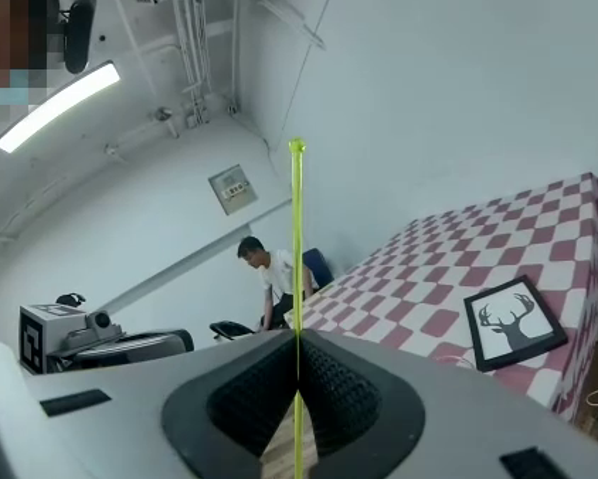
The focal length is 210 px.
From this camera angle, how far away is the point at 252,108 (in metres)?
2.449

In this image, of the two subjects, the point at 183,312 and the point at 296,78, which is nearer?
the point at 296,78

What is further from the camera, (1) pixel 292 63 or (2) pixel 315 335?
(1) pixel 292 63

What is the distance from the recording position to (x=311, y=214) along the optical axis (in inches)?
111.20

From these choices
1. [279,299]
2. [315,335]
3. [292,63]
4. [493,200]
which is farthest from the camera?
[279,299]

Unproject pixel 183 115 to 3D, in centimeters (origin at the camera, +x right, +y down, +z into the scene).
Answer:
(-151.6, -159.9, 233.2)

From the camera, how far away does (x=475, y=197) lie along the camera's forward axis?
84.7 centimetres

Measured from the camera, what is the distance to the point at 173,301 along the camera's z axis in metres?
2.495

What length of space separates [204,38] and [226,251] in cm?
242.5

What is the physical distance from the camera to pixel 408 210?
1302 mm

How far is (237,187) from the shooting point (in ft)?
8.963

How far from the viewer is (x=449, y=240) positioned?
74.6cm

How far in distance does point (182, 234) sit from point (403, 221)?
2.473 m

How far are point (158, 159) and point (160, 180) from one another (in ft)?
1.031

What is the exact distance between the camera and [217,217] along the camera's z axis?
2.643 m

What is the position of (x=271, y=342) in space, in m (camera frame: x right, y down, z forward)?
(-0.013, 0.050, 0.099)

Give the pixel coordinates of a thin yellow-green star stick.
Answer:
[296, 247]

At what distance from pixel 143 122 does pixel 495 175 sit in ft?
11.043
